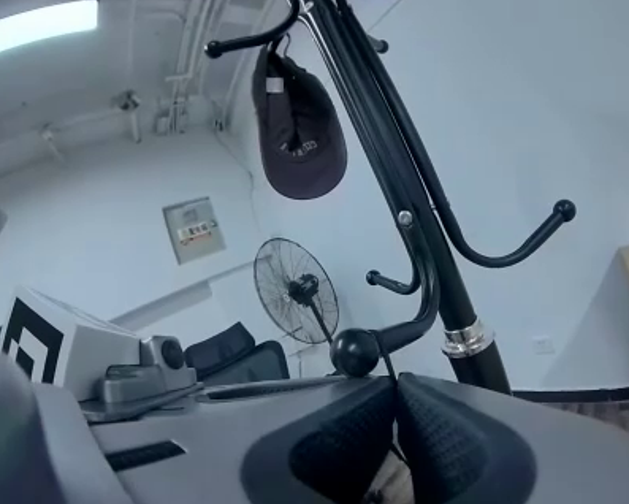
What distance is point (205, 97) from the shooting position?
2.323m

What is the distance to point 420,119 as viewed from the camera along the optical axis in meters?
0.915

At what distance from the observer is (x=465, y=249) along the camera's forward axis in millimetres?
177

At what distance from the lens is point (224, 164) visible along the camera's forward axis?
2.734 m

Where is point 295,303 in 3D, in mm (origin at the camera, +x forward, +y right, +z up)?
(1845, -151, -386)

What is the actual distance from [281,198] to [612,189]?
7.361 ft

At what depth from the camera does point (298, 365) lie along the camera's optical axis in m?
2.542

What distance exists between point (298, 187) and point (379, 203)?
99.8cm

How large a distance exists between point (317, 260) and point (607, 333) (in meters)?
1.932

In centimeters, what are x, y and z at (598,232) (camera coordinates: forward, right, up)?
(44.3, 94.0, 7.8)

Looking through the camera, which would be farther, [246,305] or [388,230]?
[246,305]

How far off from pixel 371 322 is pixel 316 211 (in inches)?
36.72

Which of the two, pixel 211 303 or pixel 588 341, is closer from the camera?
pixel 588 341

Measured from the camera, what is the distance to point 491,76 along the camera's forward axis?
608 millimetres

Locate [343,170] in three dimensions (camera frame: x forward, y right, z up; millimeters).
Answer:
(369, 41, 129)

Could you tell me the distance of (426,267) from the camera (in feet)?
0.572

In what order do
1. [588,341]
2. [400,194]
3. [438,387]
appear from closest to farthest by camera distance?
[438,387], [400,194], [588,341]

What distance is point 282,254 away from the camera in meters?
1.898

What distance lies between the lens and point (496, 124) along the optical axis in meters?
0.654

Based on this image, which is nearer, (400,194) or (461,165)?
(400,194)

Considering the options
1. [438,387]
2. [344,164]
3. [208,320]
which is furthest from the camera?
[208,320]

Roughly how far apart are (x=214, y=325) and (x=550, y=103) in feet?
9.179

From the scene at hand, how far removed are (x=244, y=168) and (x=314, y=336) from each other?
2026 mm
